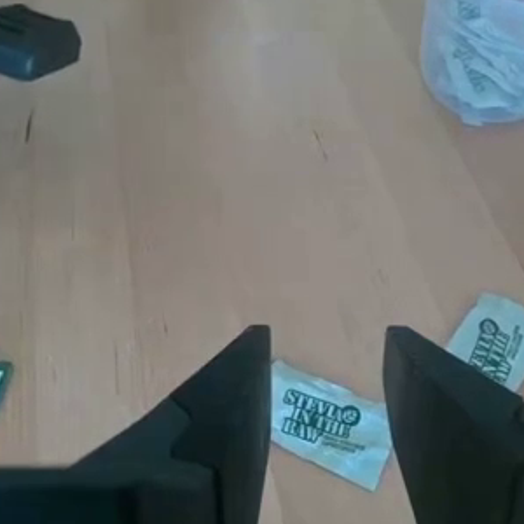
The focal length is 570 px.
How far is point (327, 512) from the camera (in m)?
0.219
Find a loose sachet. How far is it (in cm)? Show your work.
Position in the image: (332, 423)
Edge pixels: (309, 460), (341, 387)
Size in the image = √((341 − 309)² + (460 − 387)²) = 80 px
Real size ≈ 3.4 cm
Distance from the camera = focal length × real size / size in the image = 570 × 3.4 / 80 = 24.2 cm
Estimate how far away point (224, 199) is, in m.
0.303
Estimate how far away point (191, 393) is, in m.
0.072
